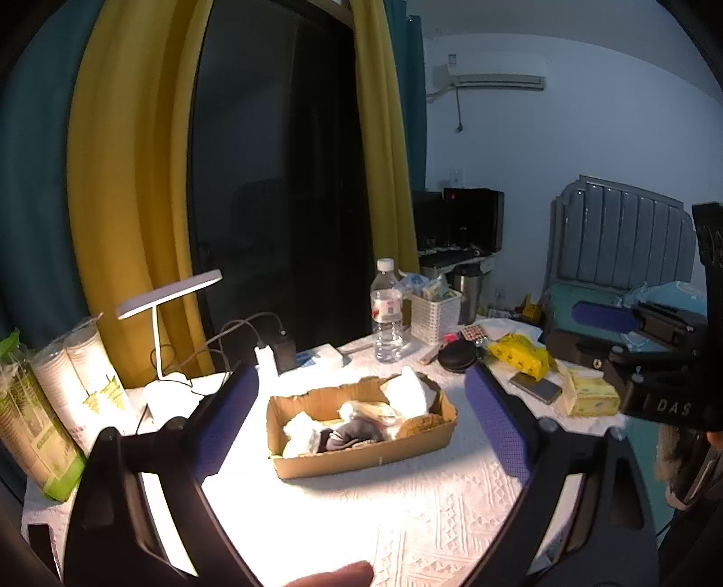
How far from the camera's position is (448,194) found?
1906mm

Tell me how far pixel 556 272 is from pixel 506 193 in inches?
29.29

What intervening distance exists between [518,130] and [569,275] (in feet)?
4.006

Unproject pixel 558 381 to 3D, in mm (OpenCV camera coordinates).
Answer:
(417, 189, 447)

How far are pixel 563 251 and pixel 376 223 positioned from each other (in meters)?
1.625

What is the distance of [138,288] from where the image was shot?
0.441 m

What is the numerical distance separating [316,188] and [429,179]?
1.452 meters

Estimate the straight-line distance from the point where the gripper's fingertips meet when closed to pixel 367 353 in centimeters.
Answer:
51.9

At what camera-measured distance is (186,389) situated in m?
0.406

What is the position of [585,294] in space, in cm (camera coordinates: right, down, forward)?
(169.7, 2.1, 155.8)

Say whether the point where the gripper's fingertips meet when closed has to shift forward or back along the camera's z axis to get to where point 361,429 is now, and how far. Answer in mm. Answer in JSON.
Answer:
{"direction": "forward", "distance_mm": 220}

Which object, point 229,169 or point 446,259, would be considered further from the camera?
point 446,259

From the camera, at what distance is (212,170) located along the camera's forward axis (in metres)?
0.708

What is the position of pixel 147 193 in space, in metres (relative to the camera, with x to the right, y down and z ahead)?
(-0.474, -0.218, 0.456)

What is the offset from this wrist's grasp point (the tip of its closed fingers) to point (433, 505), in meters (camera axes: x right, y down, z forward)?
(0.095, 0.239, 0.136)

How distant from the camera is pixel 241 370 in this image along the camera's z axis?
103 mm

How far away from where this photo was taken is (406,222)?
1.210 metres

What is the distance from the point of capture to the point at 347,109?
3.419 ft

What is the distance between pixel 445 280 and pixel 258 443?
53.6cm

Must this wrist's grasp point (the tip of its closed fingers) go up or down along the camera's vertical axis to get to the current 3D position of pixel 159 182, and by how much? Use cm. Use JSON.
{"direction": "up", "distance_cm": 28.0}

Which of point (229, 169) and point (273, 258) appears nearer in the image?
point (229, 169)

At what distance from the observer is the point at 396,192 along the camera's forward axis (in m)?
1.141

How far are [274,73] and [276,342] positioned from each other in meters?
0.980

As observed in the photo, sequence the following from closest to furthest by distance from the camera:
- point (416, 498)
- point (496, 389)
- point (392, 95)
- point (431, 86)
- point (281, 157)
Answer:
1. point (496, 389)
2. point (416, 498)
3. point (281, 157)
4. point (392, 95)
5. point (431, 86)

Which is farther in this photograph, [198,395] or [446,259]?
[446,259]

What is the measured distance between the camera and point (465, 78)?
5.412ft

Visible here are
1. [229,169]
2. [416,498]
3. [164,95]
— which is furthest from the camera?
[229,169]
